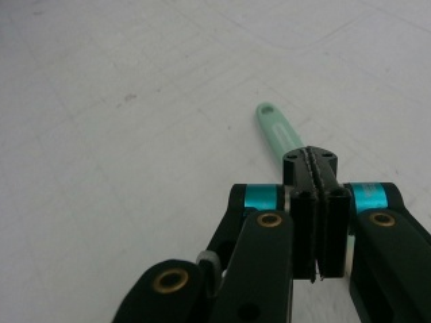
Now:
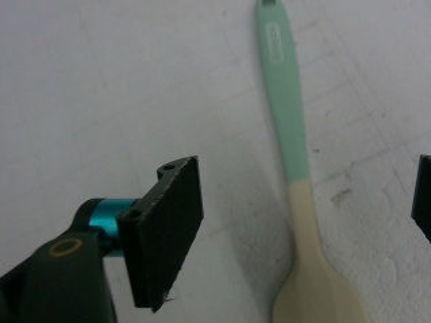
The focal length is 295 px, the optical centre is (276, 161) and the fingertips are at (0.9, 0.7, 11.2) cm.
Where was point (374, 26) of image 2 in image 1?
[357, 109]
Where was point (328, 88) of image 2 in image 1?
[341, 163]
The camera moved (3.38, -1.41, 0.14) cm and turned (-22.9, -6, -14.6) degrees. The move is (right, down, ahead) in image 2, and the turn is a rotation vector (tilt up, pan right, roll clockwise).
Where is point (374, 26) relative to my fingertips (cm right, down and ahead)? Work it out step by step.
In image 1: (357, 109)
Lens distortion: small
With the camera's turn undone = (357, 109) rotated by (22.9, 6, 14.6) degrees = (437, 0)
Disparity in x = 437 - 374 = 63 px
Pixels from centre = 437 - 276 = 161 px
Depth = (focal length · move right - pixels from centre · move ahead) / disparity = (295 · 3.38 - 161 · 0.14) / 63 = (997.1 - 22.54) / 63 = 974.56 / 63 = 15.5 cm
Right of the camera = (x - centre x) · depth / focal length = (374 - 276) · 15.5 / 295 = 5.1 cm
Down from the camera = (y - centre y) · depth / focal length = (26 - 161) · 15.5 / 295 = -7.1 cm
From the fingertips = (right, down, depth) - fingertips = (5.1, -7.1, 15.5) - (0.9, 0.7, 11.2) = (4.2, -7.8, 4.3) cm
If I closed now, would that point be between the fingertips? no
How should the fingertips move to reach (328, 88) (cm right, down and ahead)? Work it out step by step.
In image 1: (341, 163)
Lens distortion: small
With the camera's turn undone = (341, 163) rotated by (22.9, 6, 14.6) degrees = (393, 61)
Disparity in x = 393 - 328 = 65 px
Pixels from centre = 393 - 276 = 117 px
Depth = (focal length · move right - pixels from centre · move ahead) / disparity = (295 · 3.38 - 117 · 0.14) / 65 = (997.1 - 16.38) / 65 = 980.72 / 65 = 15.1 cm
Right of the camera = (x - centre x) · depth / focal length = (328 - 276) · 15.1 / 295 = 2.7 cm
Down from the camera = (y - centre y) · depth / focal length = (88 - 161) · 15.1 / 295 = -3.7 cm
From the fingertips = (right, down, depth) - fingertips = (2.7, -3.7, 15.1) - (0.9, 0.7, 11.2) = (1.8, -4.4, 3.9) cm
If I closed now, would that point be between the fingertips? no
